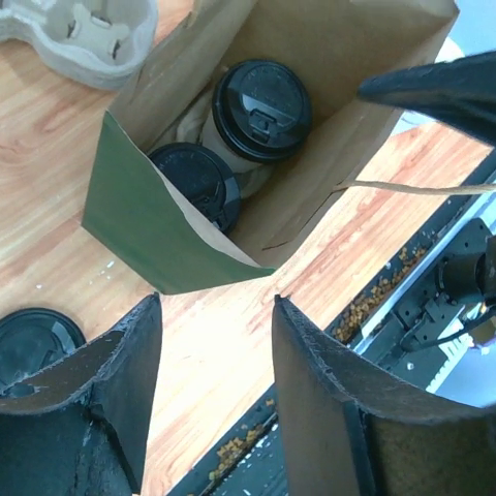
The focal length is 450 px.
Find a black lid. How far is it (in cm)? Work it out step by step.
Location: (262, 111)
Edge pixels: (262, 60), (262, 162)
Apparent size = 162 - 60 = 102 px
True size ~ 8.6 cm
Depth = focal length * true size / apparent size = 450 * 8.6 / 102 = 37.9 cm
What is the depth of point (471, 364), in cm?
58.9
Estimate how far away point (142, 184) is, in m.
0.224
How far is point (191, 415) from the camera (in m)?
0.456
